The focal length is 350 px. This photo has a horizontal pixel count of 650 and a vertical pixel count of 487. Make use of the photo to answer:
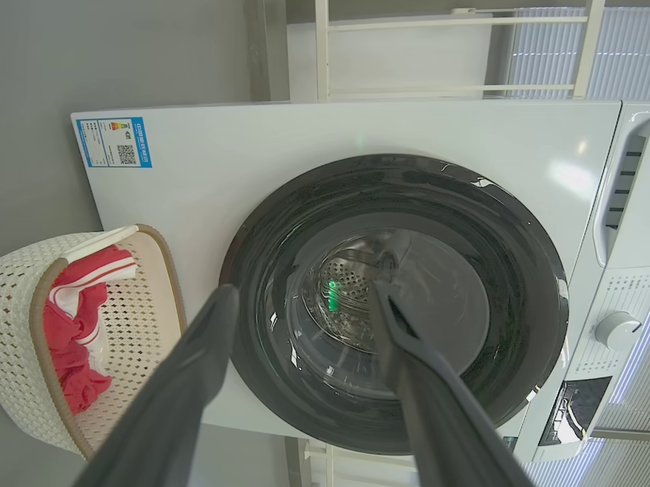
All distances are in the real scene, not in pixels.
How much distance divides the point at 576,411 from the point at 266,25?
41.52 inches

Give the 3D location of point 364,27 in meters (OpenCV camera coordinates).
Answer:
(0.111, -0.622, 0.983)

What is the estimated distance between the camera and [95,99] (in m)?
0.51

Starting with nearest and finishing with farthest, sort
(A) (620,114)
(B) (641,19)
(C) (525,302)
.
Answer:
1. (A) (620,114)
2. (C) (525,302)
3. (B) (641,19)

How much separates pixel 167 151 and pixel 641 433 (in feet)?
6.46

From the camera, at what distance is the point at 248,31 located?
0.94 meters

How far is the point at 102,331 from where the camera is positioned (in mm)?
541

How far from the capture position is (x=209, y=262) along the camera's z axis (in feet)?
1.73

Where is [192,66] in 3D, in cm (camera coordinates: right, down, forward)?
(-29.9, -39.5, 75.2)

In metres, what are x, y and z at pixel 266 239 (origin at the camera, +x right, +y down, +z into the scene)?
(-0.077, -0.005, 0.447)

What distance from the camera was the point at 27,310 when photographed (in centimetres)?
31.9

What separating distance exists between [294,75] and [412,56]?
364mm

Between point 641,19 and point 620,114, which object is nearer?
point 620,114

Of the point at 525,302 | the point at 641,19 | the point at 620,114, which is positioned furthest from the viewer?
the point at 641,19

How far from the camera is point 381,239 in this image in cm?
49.8

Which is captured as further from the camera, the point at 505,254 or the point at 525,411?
the point at 525,411

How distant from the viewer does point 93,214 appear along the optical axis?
20.56 inches

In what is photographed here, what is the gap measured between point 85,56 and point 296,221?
0.41m

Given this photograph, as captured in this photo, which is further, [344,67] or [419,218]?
[344,67]

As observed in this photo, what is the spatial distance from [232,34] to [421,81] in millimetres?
570

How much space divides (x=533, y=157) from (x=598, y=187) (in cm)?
8.1

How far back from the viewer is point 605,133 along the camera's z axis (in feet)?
1.17

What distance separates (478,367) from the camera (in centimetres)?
50.1
